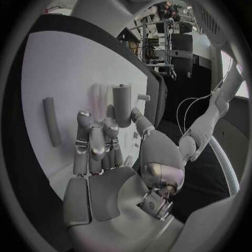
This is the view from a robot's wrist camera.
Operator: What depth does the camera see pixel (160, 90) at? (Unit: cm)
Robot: 83
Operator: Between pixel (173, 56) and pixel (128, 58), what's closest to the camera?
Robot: pixel (128, 58)
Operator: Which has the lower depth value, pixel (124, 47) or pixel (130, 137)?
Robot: pixel (124, 47)
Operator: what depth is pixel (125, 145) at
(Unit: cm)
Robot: 25
